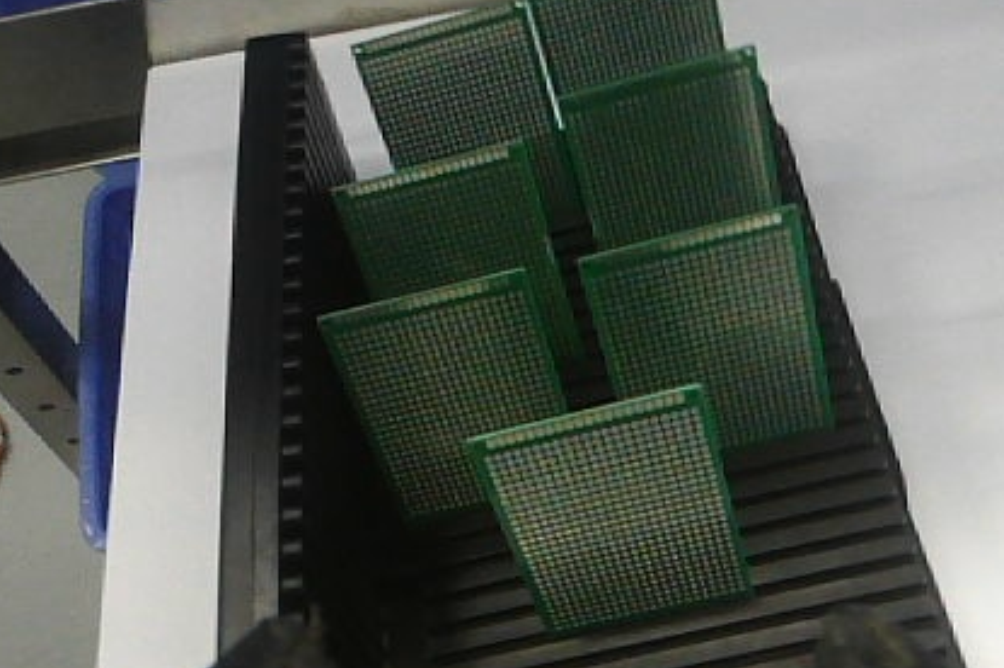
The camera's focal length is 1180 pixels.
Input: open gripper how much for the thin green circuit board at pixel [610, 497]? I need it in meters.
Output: About 0.059 m, judging by the image.
